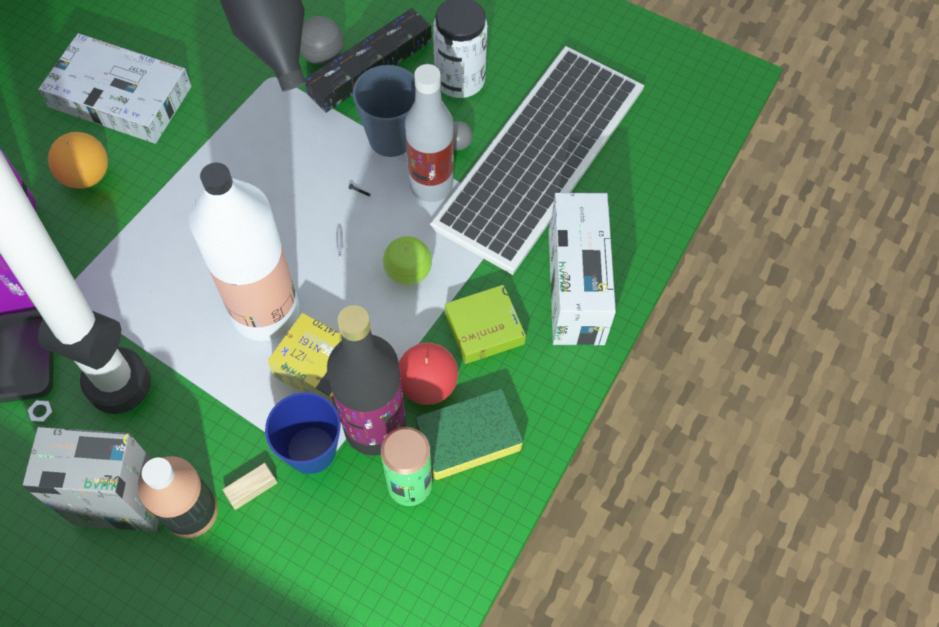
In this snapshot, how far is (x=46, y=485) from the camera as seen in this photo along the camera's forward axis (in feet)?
3.46

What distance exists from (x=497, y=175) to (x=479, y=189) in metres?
0.03

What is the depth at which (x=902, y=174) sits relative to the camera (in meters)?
2.37

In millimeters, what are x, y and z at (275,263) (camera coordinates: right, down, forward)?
(-220, -56, 1176)

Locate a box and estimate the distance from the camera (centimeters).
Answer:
(89, 478), 106.0 centimeters

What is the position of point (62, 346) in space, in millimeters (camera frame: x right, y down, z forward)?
(-440, 36, 1119)

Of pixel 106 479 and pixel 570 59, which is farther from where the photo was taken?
pixel 570 59

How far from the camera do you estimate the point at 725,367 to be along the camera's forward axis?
2.15 metres

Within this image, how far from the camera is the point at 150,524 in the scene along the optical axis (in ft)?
3.86

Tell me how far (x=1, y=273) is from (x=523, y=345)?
63.7 cm

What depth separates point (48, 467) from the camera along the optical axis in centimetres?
106.5

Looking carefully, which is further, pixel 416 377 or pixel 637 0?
pixel 637 0

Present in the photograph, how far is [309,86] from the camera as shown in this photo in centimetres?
144.4

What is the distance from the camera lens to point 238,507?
121.2 cm

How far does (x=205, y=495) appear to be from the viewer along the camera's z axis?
114.9cm

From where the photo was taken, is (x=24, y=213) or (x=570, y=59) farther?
(x=570, y=59)

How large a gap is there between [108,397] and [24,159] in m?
0.41

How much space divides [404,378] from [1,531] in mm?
498
